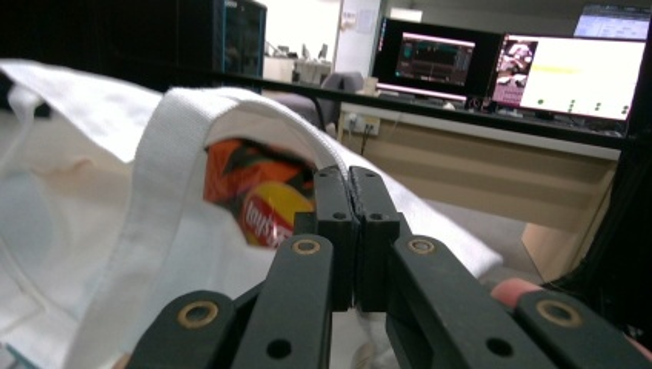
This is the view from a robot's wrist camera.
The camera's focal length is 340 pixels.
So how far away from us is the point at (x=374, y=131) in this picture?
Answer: roughly 1.6 m
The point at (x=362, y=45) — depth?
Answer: roughly 4.4 m
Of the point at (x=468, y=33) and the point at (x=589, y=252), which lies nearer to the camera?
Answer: the point at (x=589, y=252)
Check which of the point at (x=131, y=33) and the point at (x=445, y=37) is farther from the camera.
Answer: the point at (x=445, y=37)
